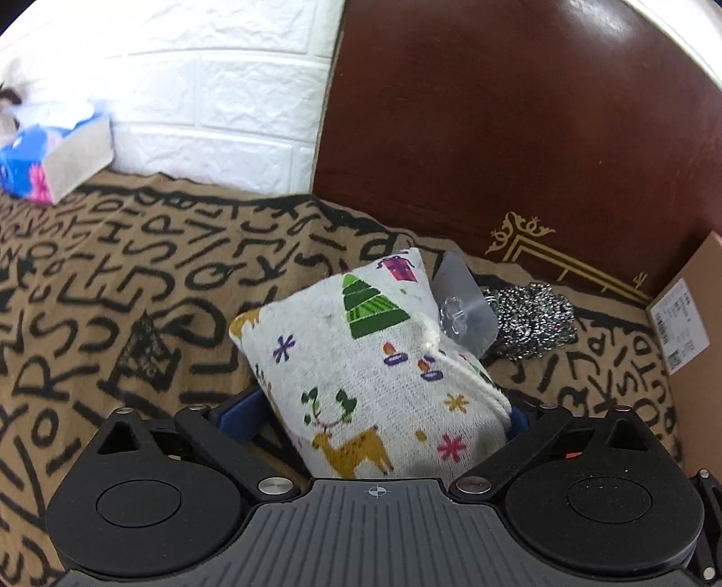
From where the picture was taken, the steel wool scrubber at (532, 325) is about 0.173 m away.
Measured from the camera, the drawstring pouch at (374, 370) is 0.111 m away.
From where the picture was taken, the dark brown panel at (519, 135) is about 0.203 m away.
Comparing the point at (401, 400) with the point at (260, 263), the object at greater depth is the point at (260, 263).
The steel wool scrubber at (532, 325) and the drawstring pouch at (374, 370) are 0.108 m apart.
